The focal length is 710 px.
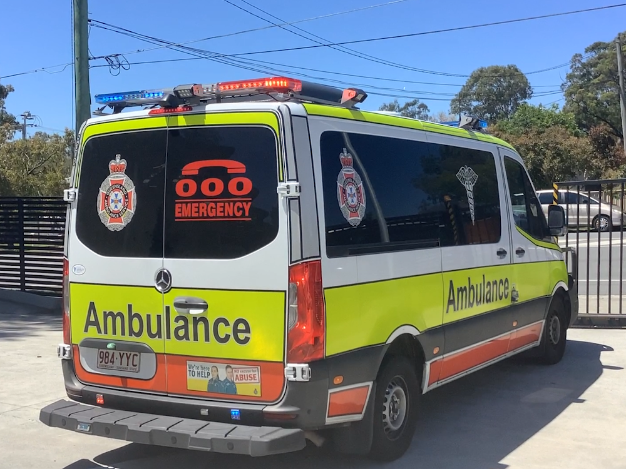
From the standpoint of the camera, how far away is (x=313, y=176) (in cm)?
439

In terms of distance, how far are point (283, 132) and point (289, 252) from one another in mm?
727

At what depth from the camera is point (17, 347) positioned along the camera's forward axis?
9258mm

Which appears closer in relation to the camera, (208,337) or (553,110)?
(208,337)

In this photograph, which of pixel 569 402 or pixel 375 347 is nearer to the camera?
pixel 375 347

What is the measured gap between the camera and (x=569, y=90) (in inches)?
2306

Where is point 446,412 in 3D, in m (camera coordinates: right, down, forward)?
(1.20, 1.60, 6.38)

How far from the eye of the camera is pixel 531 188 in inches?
294

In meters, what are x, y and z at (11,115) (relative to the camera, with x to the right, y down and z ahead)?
(-26.98, -10.62, 63.53)

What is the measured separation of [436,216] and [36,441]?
143 inches

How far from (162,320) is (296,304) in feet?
3.18

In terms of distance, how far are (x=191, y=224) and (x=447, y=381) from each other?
257cm

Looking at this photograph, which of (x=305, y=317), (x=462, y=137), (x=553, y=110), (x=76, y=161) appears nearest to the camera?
(x=305, y=317)

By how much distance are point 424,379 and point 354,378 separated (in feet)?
3.41

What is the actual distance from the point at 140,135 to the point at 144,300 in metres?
1.13

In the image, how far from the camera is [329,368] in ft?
14.2

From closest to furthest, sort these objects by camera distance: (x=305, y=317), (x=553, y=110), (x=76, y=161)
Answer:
(x=305, y=317) → (x=76, y=161) → (x=553, y=110)

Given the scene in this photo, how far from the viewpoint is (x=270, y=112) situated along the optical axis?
4.36 m

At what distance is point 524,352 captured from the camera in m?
8.11

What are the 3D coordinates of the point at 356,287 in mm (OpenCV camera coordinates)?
(280, 344, 4566)

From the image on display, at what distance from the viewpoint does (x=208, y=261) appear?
449cm

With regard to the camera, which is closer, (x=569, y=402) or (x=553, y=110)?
(x=569, y=402)

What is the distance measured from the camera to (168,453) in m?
5.39
